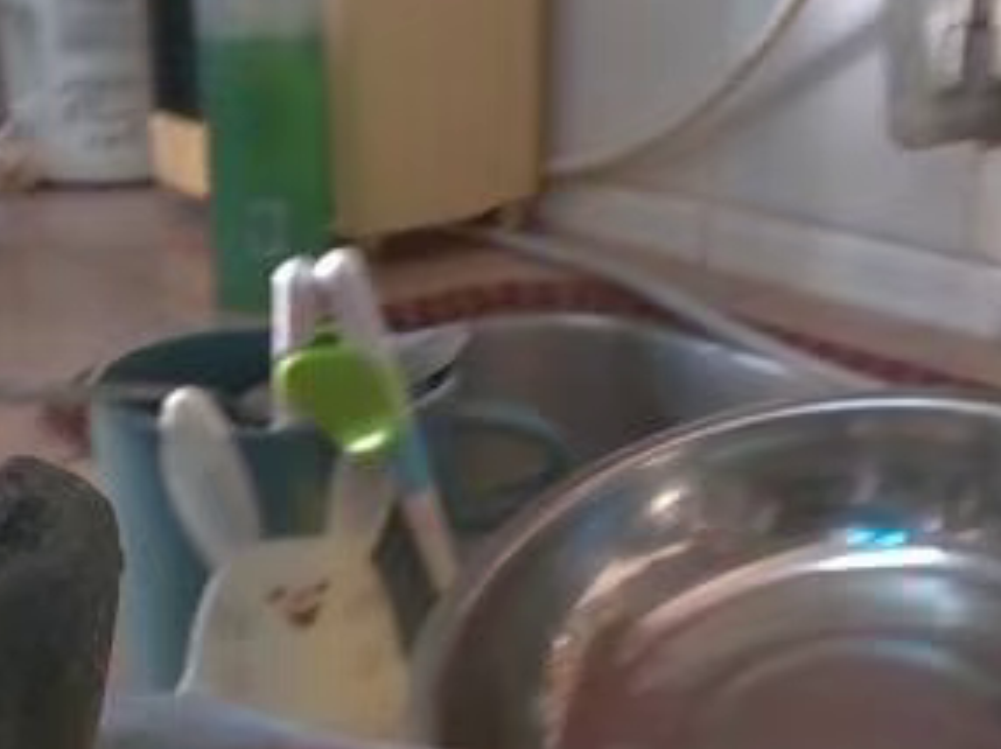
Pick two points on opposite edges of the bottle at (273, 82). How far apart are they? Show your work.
Physical span: about 5.8 cm
Opposite edges: (205, 88), (324, 79)
Span in the image = sqrt((324 - 205)^2 + (88 - 79)^2) = 119 px
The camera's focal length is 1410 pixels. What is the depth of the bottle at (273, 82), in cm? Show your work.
Depth = focal length * physical span / span in the image = 1410 * 5.8 / 119 = 68.7 cm
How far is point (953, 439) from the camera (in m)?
0.276
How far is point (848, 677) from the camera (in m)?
0.260
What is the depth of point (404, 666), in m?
0.326
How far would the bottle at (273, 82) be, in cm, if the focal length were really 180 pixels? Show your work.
Depth = focal length * physical span / span in the image = 180 * 5.8 / 119 = 8.8 cm
